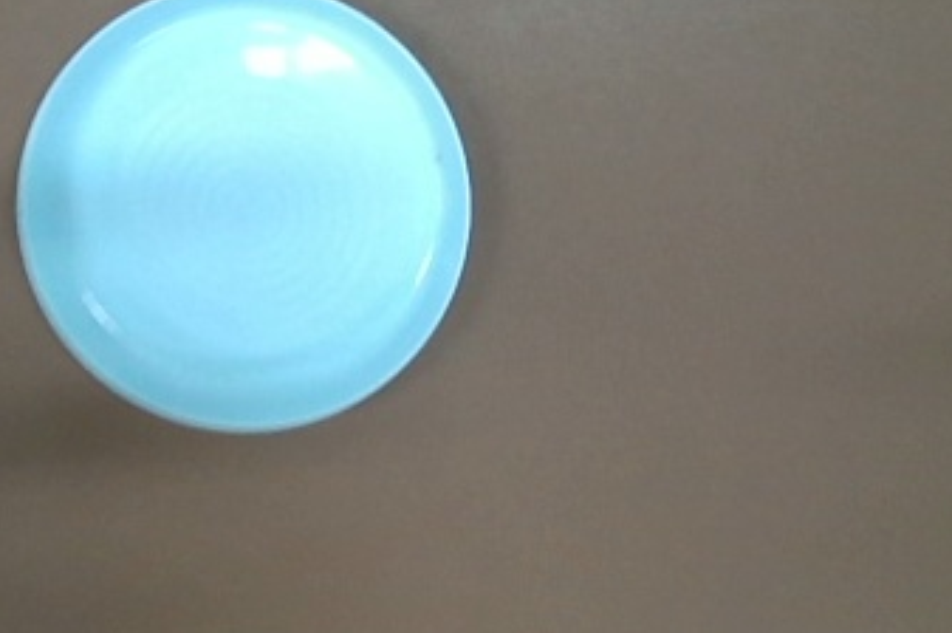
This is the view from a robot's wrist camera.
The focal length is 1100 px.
### how wide the plate at column 250, row 207 is? Tell me briefly.
My estimate is 188 millimetres.

